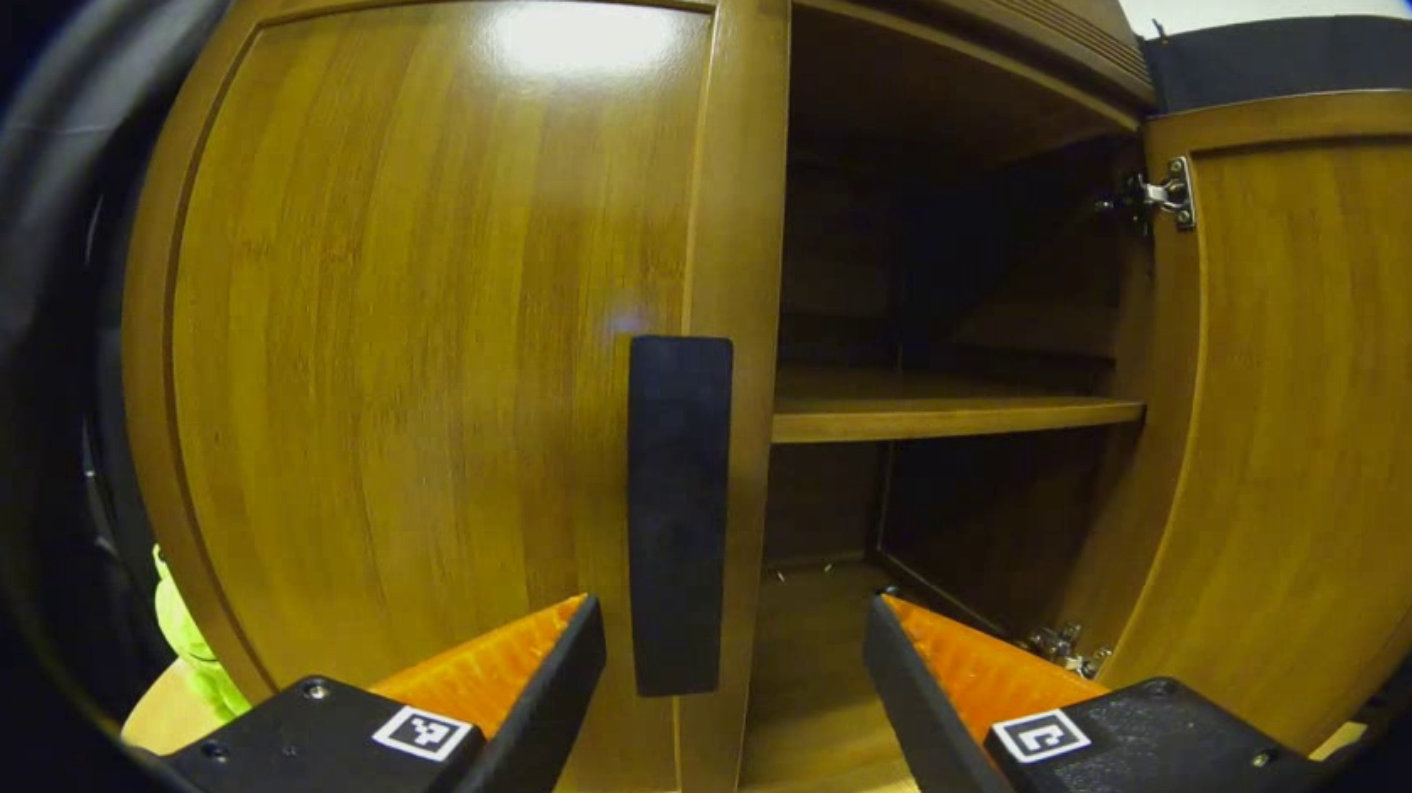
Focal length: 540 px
Query: Give me the range from the camera to the black handle at [677, 361]. In m, please. A rough figure will do.
Result: About 0.14 m from the camera.
Query: Exceeds 0.013 m in width: the black handle at [677, 361]? Answer yes or no.
Result: yes
